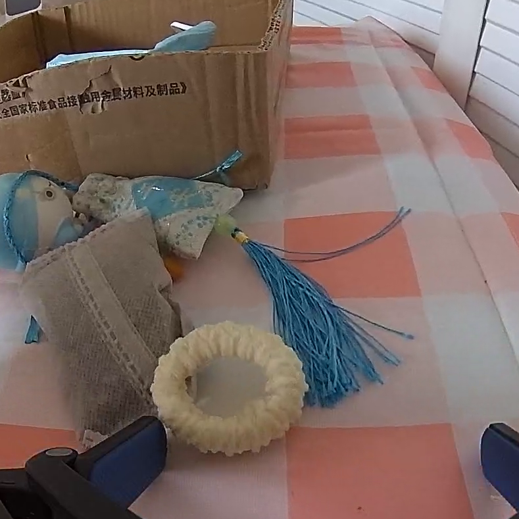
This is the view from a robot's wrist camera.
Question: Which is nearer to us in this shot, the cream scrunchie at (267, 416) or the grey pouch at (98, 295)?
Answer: The cream scrunchie.

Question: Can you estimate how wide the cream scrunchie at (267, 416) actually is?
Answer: Around 0.047 meters.

